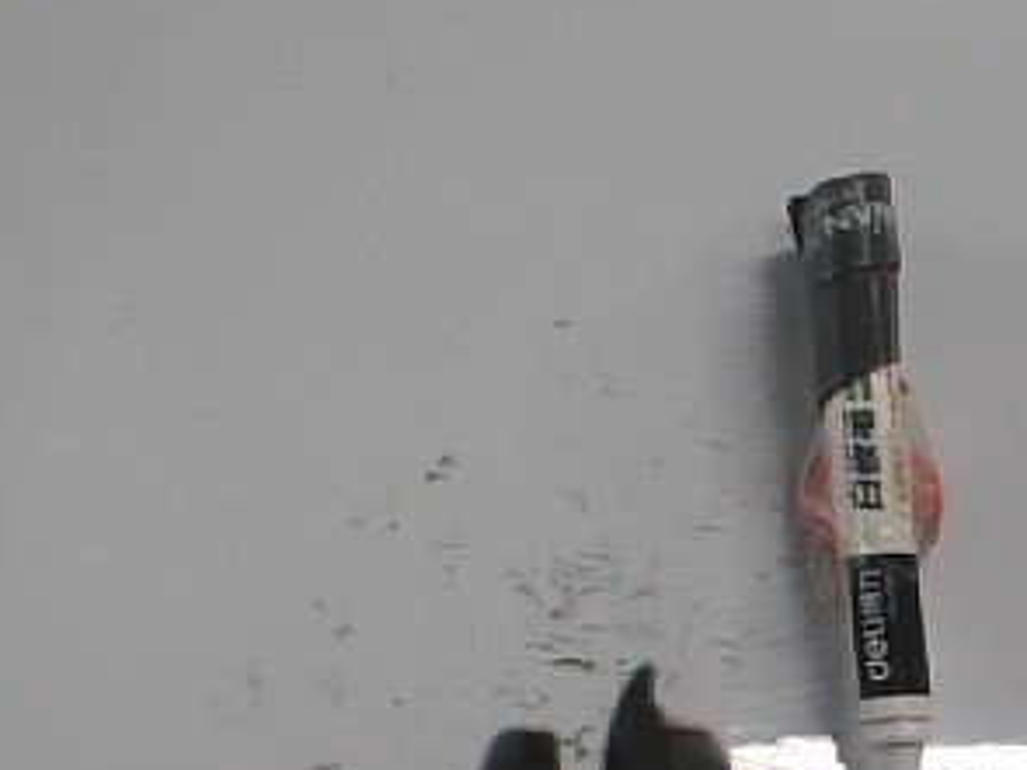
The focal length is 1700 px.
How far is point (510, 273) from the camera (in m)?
0.38
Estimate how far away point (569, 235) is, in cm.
37.8
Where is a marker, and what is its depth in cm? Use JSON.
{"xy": [868, 503], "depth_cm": 33.7}
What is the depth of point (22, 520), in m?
0.36
